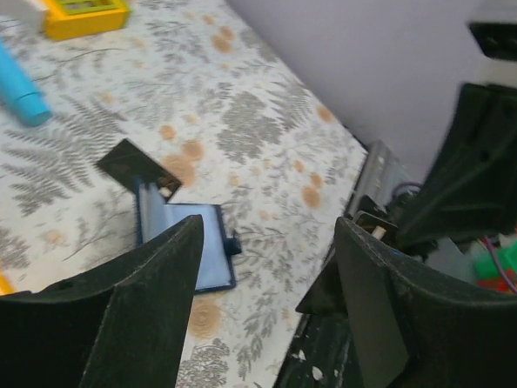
Q1. Seen from the wrist camera, if the arm fetches the blue cylinder at pixel <20, 94> and brings it back to the gripper's starting point, is the trip back a move to the left?
A1. No

Q2. From the camera's view, if a tape measure were pulled out from the blue cylinder at pixel <20, 94> to reach the gripper, which way would it extend, right or left?
A2. Right

Q3. Which half of the frame is the better place to drop a tool that must not touch the yellow block at pixel <64, 23>, right or left?
A3. Right

